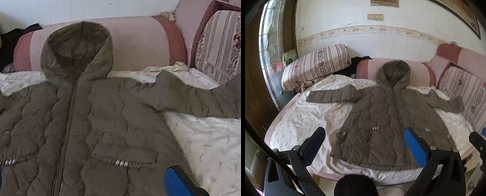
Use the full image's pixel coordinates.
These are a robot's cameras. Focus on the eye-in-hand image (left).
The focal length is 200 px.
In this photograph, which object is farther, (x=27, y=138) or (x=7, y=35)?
(x=7, y=35)

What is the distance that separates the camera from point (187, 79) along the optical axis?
81.0 centimetres

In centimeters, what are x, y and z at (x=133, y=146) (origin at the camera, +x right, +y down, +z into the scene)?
(3.2, 11.1, 45.0)

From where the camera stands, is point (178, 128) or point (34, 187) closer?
point (34, 187)

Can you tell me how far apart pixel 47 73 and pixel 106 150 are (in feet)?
1.50

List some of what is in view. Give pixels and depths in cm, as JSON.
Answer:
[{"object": "olive-brown quilted hooded jacket", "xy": [73, 144], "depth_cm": 45.3}, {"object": "white sheet", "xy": [224, 150], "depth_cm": 46.1}]

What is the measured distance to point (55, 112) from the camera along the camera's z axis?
0.56 meters

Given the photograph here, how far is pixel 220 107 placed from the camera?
2.000 feet

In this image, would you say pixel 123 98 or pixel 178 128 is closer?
pixel 178 128

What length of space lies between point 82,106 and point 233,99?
1.697 ft

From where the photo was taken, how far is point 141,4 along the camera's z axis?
1.05m

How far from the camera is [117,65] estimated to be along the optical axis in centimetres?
87.1

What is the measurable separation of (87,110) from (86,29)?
332 millimetres

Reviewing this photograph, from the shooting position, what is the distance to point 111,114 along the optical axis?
558 millimetres

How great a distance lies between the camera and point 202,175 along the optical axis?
1.297ft

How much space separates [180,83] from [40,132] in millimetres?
490

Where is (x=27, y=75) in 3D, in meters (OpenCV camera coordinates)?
(-0.412, -0.103, 0.809)

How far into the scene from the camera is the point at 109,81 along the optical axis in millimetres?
740
